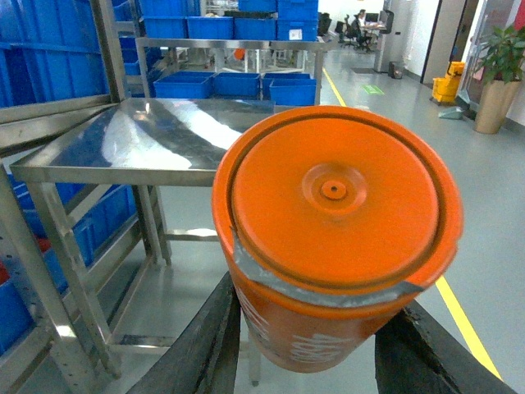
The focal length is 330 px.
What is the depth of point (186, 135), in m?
0.87
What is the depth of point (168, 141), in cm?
82.0
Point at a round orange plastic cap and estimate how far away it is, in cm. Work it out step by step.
Location: (334, 200)
Opposite edges: (231, 195), (438, 210)
Apparent size = √((438 - 231)² + (210 - 195)²) = 208 px
Actual size ≈ 4.0 cm
Distance from the camera = focal length × actual size / apparent size = 330 × 4.0 / 208 = 6.3 cm
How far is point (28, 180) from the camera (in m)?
0.67
